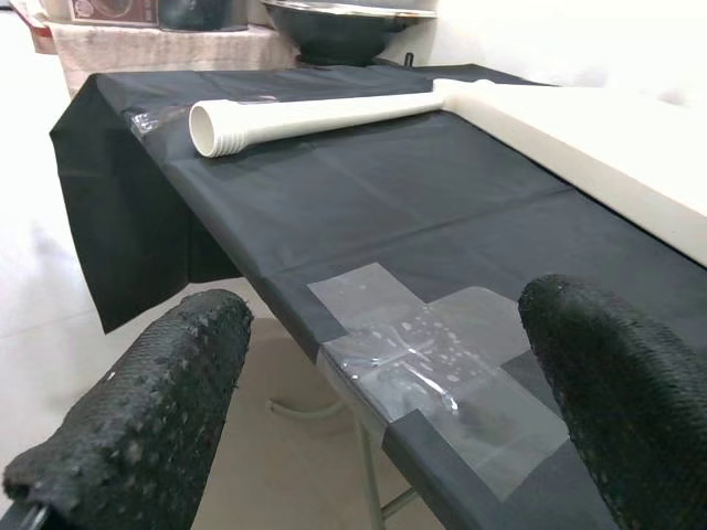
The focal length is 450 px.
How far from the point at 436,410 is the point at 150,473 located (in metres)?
0.166

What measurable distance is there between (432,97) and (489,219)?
1.038 feet

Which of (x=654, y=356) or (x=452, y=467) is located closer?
(x=654, y=356)

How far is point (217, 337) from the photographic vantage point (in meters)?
0.082

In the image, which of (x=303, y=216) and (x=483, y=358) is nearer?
(x=483, y=358)

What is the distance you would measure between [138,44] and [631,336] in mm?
1216

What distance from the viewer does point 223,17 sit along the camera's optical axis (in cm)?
112.4

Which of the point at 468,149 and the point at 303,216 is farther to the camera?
the point at 468,149

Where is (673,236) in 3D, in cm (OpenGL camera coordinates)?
(27.9, 3.3, -38.7)

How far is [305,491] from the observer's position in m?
0.824

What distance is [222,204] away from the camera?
13.85 inches

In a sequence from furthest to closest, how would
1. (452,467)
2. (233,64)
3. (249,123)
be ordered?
(233,64), (249,123), (452,467)

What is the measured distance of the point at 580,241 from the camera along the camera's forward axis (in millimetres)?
362

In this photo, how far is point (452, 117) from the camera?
630mm

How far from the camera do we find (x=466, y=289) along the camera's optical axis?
0.285 meters

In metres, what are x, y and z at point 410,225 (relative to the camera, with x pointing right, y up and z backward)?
(0.042, 0.037, -0.347)

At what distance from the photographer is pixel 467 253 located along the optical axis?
32.2cm

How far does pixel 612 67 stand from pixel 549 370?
1.041 m

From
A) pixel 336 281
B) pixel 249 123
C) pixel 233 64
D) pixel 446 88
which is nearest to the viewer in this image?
pixel 336 281

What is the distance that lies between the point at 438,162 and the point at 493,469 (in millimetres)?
347

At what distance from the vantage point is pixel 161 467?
0.063 metres

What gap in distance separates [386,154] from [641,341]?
42.3cm

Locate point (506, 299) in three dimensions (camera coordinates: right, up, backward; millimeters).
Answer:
(94, -17, -280)
